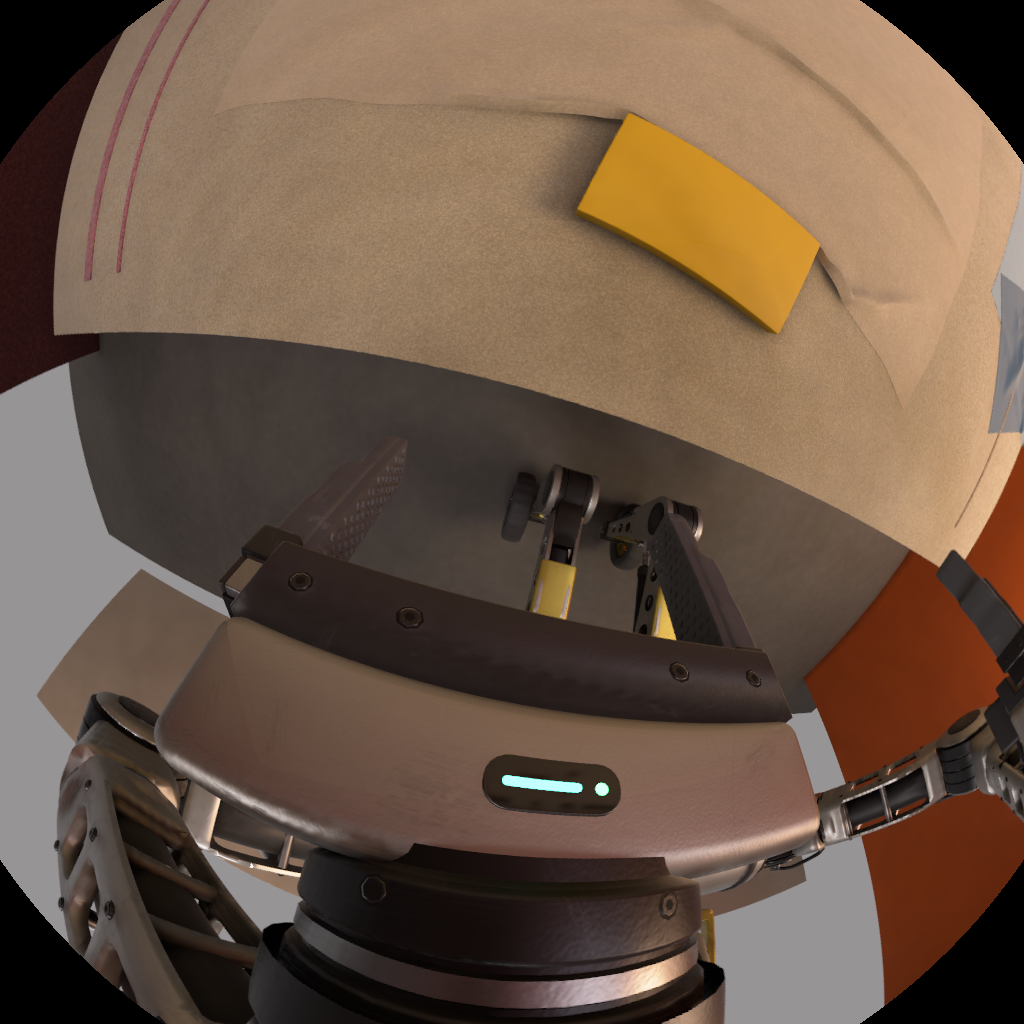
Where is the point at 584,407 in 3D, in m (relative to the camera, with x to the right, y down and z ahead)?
(0.209, -0.302, 1.035)

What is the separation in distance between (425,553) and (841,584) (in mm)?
1948

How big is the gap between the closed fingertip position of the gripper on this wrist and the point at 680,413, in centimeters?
26.4

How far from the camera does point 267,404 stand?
1.086 meters

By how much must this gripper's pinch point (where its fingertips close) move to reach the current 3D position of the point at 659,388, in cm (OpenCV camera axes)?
(13.4, -11.3, 17.8)

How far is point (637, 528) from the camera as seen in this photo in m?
0.822

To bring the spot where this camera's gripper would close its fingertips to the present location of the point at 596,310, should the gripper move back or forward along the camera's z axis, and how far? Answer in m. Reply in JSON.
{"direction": "forward", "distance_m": 0.147}

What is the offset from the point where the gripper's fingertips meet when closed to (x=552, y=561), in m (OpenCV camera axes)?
(0.062, 0.094, 0.500)

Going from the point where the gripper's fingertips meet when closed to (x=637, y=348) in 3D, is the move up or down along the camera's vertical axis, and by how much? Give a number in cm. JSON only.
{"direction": "up", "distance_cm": 14.6}

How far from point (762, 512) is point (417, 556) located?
4.267ft

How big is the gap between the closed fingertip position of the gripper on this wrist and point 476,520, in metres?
1.120

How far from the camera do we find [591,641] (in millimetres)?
64

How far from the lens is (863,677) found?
124.5 cm

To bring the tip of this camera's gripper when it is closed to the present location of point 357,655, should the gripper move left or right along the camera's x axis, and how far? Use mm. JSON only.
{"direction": "left", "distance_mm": 33}

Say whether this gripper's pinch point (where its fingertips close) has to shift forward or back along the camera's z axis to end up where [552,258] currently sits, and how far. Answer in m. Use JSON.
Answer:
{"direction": "forward", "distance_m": 0.125}

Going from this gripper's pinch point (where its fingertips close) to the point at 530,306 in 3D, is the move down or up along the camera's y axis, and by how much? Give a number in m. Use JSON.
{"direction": "up", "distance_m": 0.179}

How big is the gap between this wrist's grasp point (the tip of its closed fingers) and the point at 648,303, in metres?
0.257

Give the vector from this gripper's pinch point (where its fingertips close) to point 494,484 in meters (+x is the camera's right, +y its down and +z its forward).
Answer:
(-0.066, -0.081, 1.036)

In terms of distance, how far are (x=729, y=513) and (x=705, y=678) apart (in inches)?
52.26

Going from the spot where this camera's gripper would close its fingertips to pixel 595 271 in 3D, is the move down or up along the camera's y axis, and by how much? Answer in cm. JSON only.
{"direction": "up", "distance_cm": 20.8}
